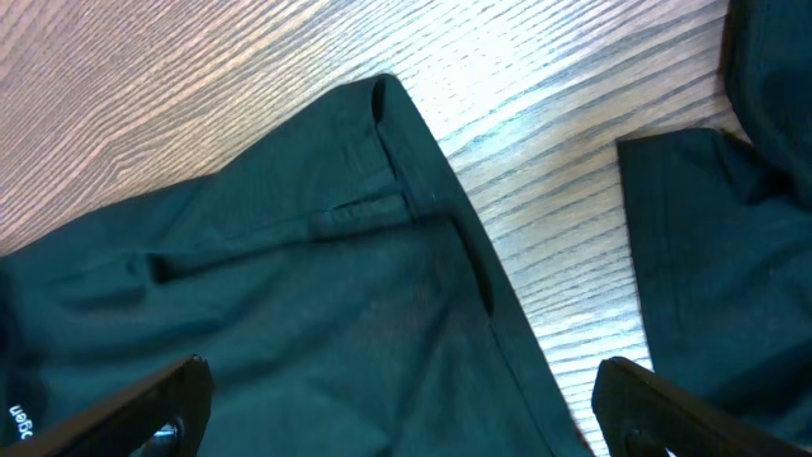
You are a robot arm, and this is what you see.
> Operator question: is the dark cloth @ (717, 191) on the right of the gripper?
Yes
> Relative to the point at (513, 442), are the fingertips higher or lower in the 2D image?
Higher
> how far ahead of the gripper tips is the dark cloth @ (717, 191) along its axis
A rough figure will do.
0.11 m
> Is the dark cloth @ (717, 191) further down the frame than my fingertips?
No
